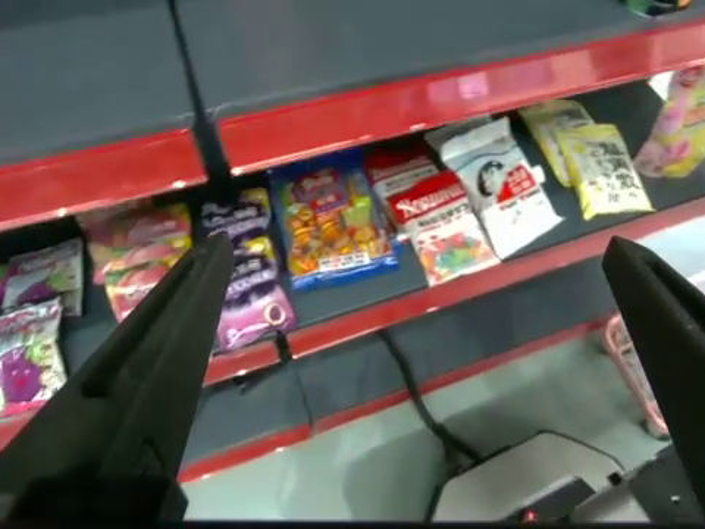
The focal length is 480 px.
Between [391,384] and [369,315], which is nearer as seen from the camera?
[369,315]

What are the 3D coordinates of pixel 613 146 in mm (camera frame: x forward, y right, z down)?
(805, 451, -204)

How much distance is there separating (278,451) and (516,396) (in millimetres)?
551

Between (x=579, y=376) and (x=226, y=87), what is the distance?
1064 mm

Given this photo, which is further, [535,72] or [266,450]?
[266,450]

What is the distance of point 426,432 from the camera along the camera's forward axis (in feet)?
3.45

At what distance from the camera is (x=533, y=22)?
37.9 centimetres

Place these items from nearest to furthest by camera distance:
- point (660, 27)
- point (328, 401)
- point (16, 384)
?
point (660, 27), point (16, 384), point (328, 401)

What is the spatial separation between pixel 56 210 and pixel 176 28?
16.6 cm

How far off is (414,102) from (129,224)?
51.4 centimetres

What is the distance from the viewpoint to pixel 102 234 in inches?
27.67

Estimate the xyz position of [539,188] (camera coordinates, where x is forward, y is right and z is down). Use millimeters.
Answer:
(750, 299, -120)

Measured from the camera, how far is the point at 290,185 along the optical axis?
2.412 ft

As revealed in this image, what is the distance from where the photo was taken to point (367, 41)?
0.37 m

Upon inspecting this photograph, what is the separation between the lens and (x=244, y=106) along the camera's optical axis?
0.33 metres

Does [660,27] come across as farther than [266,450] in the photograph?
No

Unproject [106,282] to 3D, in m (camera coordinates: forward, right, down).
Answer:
(0.671, -0.330, 0.026)

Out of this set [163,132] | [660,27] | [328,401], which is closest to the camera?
[163,132]

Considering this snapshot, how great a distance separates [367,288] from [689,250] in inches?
40.48

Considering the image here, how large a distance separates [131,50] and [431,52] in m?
0.22

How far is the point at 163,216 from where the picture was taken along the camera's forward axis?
28.67 inches

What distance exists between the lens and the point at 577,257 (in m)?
0.77

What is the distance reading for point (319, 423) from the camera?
3.225 feet
